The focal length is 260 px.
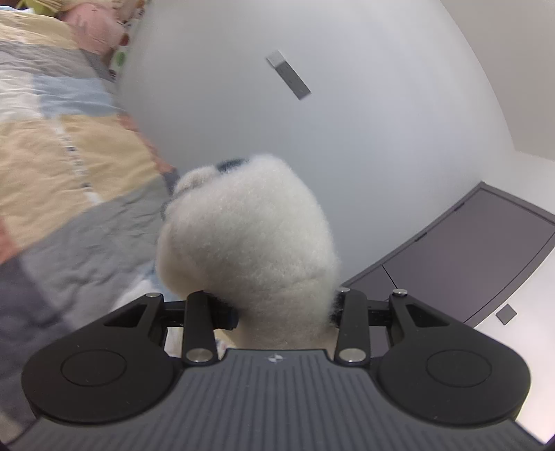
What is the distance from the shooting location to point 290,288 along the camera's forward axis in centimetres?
10.0

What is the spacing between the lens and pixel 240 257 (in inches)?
3.85

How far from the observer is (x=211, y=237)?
0.096 metres

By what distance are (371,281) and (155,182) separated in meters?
1.530

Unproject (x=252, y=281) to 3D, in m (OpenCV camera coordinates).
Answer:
(-0.010, 0.025, 0.099)

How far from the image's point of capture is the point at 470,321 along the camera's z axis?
909 mm

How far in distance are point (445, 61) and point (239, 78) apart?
1451 mm

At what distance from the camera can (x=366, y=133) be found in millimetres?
1520

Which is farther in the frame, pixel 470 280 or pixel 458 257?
pixel 458 257

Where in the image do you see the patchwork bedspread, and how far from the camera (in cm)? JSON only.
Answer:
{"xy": [69, 167], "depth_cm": 37.4}

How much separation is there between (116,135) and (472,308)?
1.572 m

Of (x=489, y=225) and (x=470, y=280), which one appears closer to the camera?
(x=470, y=280)

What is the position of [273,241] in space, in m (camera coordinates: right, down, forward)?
(-0.002, 0.009, 0.099)

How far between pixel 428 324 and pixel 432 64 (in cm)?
194.1

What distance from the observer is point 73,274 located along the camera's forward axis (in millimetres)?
289

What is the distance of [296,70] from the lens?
1409 millimetres

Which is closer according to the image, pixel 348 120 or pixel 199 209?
pixel 199 209

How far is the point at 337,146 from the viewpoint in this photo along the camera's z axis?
1552mm

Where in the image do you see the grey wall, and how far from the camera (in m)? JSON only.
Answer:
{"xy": [347, 139], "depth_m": 1.536}

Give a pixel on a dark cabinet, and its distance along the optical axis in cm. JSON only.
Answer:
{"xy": [486, 260], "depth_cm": 109.5}
